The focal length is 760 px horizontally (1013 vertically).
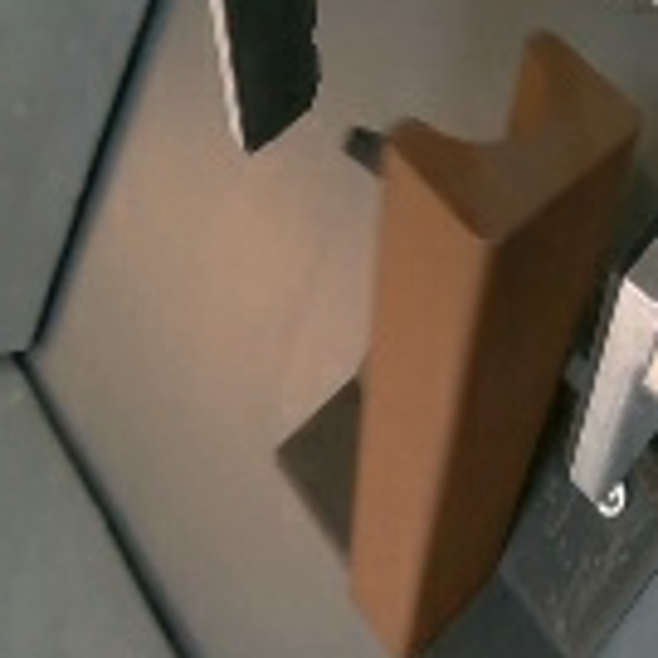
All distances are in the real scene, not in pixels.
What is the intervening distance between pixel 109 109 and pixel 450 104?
0.630 feet

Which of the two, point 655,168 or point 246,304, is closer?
point 655,168

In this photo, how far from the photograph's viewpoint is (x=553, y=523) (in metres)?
0.254

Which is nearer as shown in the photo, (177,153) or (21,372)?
(177,153)

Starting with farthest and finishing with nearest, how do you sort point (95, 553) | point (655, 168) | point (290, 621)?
point (95, 553) → point (290, 621) → point (655, 168)

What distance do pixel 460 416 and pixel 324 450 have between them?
0.419 feet

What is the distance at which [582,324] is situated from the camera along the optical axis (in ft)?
0.794

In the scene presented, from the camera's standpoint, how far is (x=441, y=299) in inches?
5.83

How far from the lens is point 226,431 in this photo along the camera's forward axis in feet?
1.164

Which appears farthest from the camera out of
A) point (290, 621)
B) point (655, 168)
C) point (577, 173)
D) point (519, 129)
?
point (290, 621)

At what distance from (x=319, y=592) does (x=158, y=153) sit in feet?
0.572

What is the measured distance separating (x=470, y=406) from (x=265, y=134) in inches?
2.48

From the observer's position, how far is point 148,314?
1.259 ft

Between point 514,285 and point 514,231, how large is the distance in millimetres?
14

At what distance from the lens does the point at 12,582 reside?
1.280ft

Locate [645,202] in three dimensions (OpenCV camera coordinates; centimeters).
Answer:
(10.3, -3.1, 24.2)

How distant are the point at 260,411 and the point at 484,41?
0.152m

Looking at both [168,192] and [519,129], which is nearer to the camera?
[519,129]

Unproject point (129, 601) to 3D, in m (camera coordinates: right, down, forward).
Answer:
(-0.099, 0.103, 0.381)

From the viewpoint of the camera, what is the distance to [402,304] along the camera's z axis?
0.161m

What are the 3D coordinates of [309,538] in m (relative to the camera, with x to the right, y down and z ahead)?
(-0.008, 0.068, 0.327)

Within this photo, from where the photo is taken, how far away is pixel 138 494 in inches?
15.43

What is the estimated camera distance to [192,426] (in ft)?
1.207
